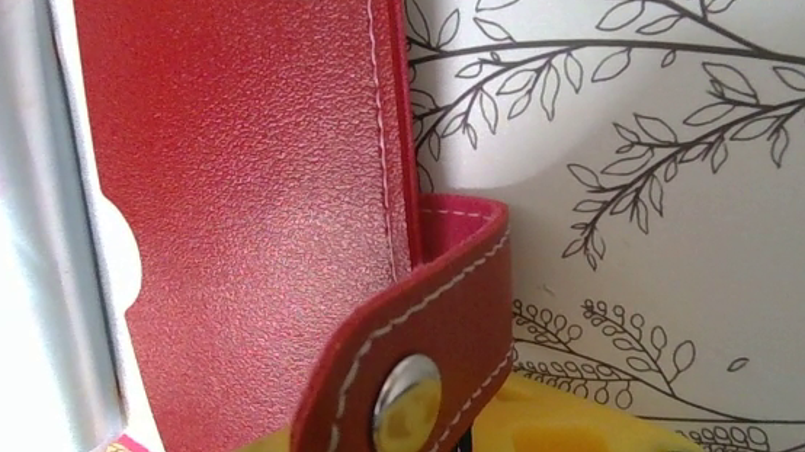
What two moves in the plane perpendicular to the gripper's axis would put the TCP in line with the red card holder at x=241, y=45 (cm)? 3.1 centimetres left; 5.4 centimetres up
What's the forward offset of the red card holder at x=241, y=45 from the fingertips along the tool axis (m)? around 0.012 metres
